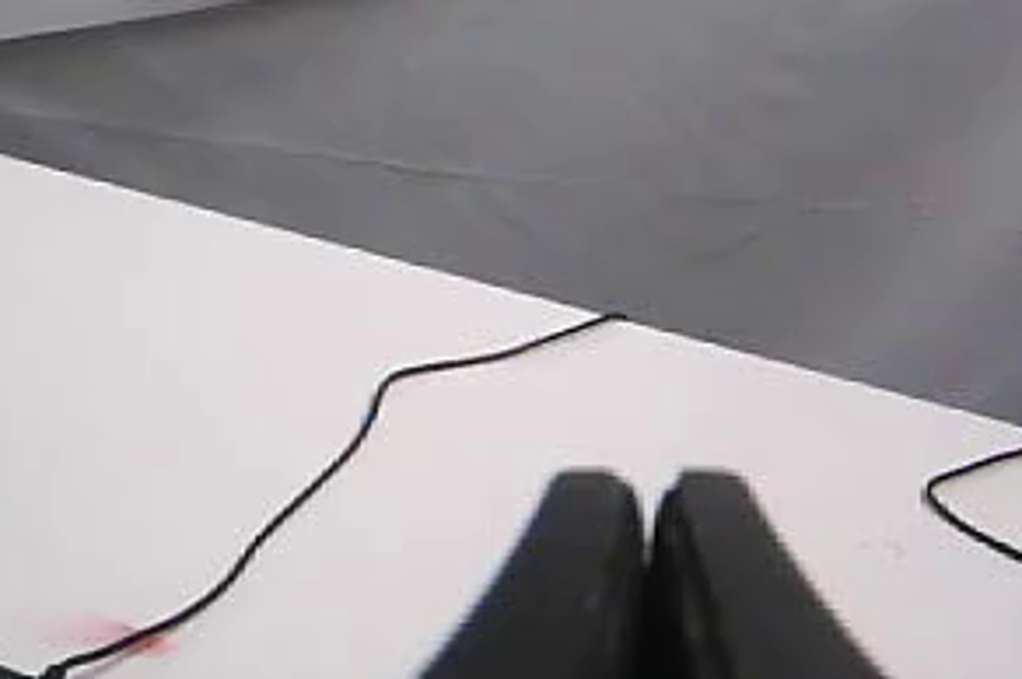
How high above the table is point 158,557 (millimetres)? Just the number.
0
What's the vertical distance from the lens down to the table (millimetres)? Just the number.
296
